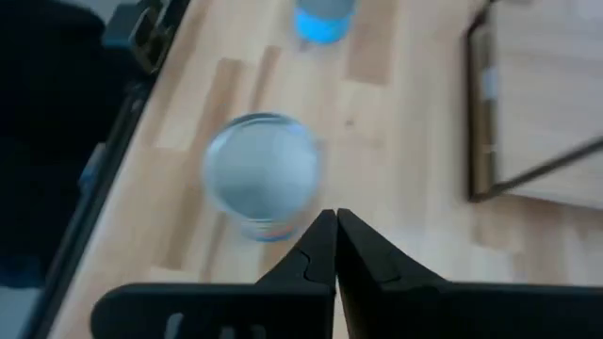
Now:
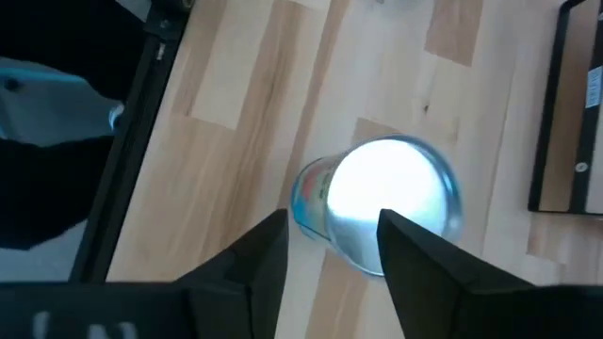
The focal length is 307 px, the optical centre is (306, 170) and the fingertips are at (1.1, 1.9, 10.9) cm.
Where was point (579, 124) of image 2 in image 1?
[485, 114]
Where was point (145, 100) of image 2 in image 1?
[119, 141]
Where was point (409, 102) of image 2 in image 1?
[335, 120]
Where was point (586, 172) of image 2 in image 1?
[492, 151]
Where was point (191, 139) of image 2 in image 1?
[152, 163]
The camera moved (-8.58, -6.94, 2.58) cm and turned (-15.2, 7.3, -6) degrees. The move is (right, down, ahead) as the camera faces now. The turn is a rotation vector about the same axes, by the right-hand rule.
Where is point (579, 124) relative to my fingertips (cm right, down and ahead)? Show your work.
Match in image 1: (485, 114)
Lens distortion: small
Corrected for the turn = (485, 114) rotated by (15.2, -7.3, 6) degrees = (456, 49)
Shift in x = 456 - 579 = -123 px
Pixels from centre = 456 - 306 = 150 px
Depth = (focal length × move right - pixels from centre × move ahead) / shift = (307 × (-8.58) - 150 × 2.58) / (-123) = (-2634.06 - 387) / (-123) = -3021.06 / (-123) = 24.6 cm
Right of the camera ≈ 22.3 cm
Down from the camera ≈ -3.8 cm
From the fingertips = (right, down, depth) - fingertips = (22.3, -3.8, 24.6) - (1.1, 1.9, 10.9) = (21.2, -5.7, 13.7) cm
Between the fingers? no
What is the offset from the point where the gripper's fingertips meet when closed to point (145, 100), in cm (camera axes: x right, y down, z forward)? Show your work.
Match in image 1: (119, 141)
Lens distortion: small
Corrected for the turn = (119, 141) rotated by (15.2, -7.3, 6) degrees = (52, 21)
Shift in x = 52 - 145 = -93 px
Pixels from centre = 52 - 306 = -254 px
Depth = (focal length × move right - pixels from centre × move ahead) / shift = (307 × (-8.58) - (-254) × 2.58) / (-93) = (-2634.06 - (-655.32)) / (-93) = -1978.74 / (-93) = 21.3 cm
Right of the camera ≈ -11.3 cm
Down from the camera ≈ -5.0 cm
From the fingertips = (right, down, depth) - fingertips = (-11.3, -5.0, 21.3) - (1.1, 1.9, 10.9) = (-12.4, -6.9, 10.4) cm
Between the fingers? no
